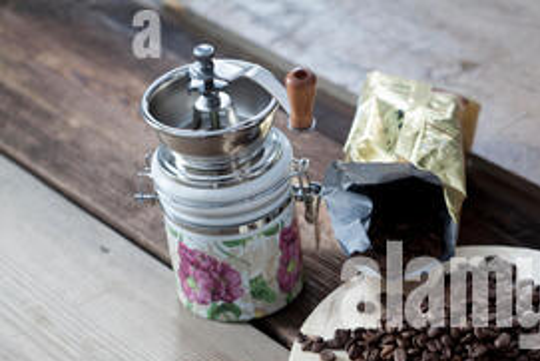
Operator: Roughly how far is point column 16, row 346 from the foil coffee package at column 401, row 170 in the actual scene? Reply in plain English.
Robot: It's about 0.255 m.
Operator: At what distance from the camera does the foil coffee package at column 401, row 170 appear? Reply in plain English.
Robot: 1.008 m, roughly.
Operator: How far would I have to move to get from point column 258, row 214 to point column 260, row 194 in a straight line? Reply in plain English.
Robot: My estimate is 0.013 m.
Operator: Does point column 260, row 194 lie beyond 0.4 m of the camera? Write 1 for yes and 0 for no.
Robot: 1
